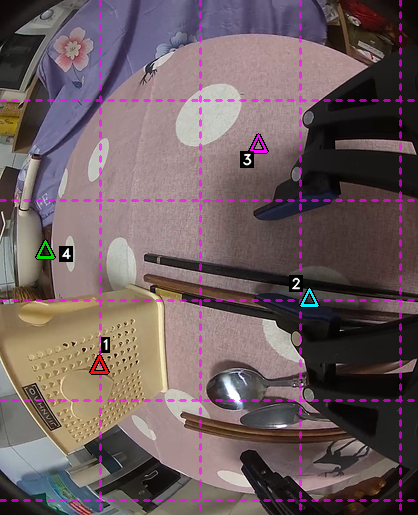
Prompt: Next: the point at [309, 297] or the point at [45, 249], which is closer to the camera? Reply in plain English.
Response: Of the point at [309, 297] and the point at [45, 249], the shallower in depth is the point at [309, 297].

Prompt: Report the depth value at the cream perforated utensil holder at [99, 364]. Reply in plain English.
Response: The range from the camera to the cream perforated utensil holder at [99, 364] is 12.5 cm.

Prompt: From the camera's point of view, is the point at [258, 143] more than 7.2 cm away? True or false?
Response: True

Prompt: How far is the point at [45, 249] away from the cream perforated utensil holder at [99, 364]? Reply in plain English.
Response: distance from the point at [45, 249] to the cream perforated utensil holder at [99, 364] is roughly 58.3 cm

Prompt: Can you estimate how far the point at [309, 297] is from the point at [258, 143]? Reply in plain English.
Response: Between the point at [258, 143] and the point at [309, 297], the distance is 11.3 cm.

